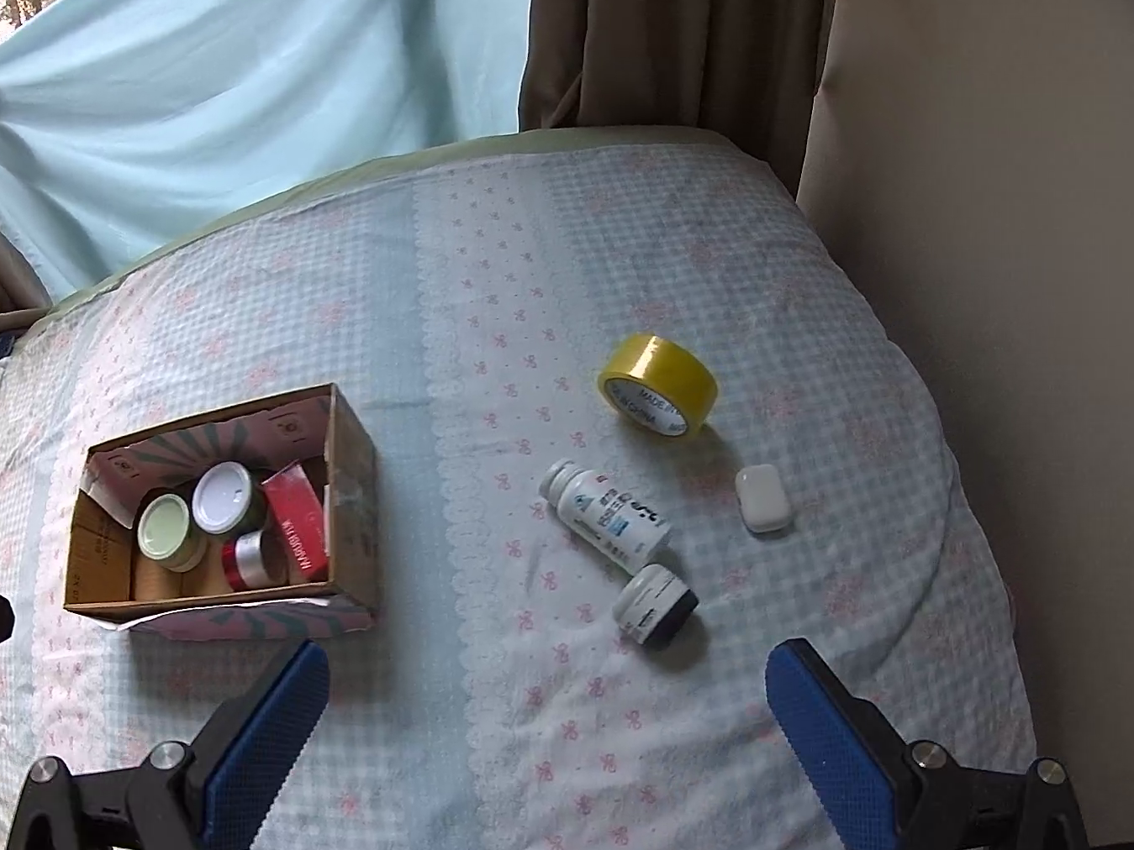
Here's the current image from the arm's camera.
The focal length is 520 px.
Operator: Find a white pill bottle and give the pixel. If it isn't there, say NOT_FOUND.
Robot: x=605, y=516
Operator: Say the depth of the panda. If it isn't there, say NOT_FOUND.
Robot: NOT_FOUND
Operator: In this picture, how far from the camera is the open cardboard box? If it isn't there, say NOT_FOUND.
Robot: 390 mm.
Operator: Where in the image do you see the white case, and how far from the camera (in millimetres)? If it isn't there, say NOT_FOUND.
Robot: x=765, y=499, 411 mm
